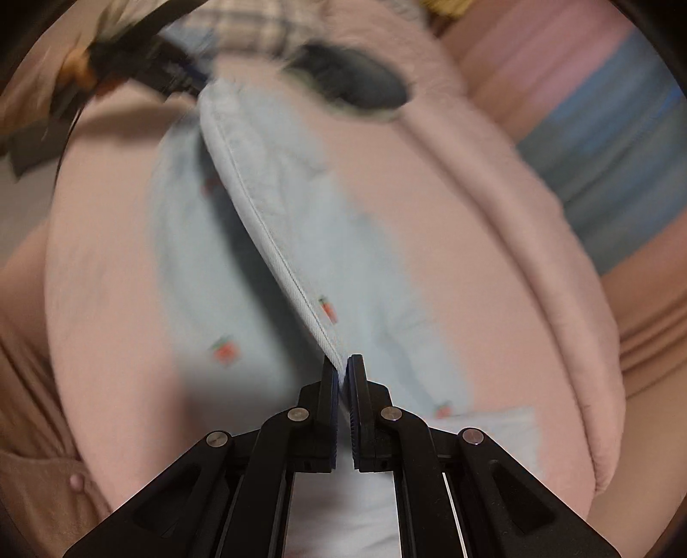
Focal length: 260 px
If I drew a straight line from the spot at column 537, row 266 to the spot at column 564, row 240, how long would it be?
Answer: 22.2 inches
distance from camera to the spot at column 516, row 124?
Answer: 36.0 inches
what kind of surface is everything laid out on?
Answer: It's a soft, pink padded surface that looks like bedding.
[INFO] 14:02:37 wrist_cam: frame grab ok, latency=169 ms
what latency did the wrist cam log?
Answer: 169 ms
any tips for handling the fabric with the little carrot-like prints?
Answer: grip the edge, lift slowly, keep it taut
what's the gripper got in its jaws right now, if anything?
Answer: edge of a light blue cloth
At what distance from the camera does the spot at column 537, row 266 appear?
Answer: 18.3 inches
